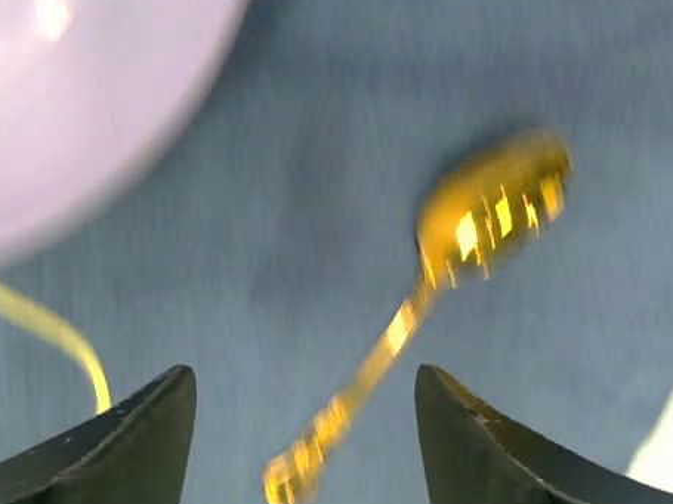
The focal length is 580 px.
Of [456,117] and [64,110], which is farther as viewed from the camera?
[456,117]

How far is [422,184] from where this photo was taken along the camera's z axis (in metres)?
0.185

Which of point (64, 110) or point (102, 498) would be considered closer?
point (102, 498)

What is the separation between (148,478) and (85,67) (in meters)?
0.100

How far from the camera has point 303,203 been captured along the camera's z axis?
0.178 meters

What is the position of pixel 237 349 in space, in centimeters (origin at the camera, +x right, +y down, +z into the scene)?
(-3.4, 3.3, 19.4)

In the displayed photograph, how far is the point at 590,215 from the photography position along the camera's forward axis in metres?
0.204

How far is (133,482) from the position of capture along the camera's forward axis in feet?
0.310

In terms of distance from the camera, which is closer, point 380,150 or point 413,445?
point 380,150

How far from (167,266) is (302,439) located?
0.087m

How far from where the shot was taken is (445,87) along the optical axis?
17.4 cm

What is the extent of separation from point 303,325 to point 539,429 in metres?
0.119

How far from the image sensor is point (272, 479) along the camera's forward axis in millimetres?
222

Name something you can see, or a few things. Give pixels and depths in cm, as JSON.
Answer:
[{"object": "gold spoon", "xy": [466, 238], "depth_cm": 17.9}]

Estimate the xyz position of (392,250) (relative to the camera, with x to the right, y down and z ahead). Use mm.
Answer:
(18, 0, 192)

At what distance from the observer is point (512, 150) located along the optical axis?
0.602 feet

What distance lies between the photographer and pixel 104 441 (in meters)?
0.090

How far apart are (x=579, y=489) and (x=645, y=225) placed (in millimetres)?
166
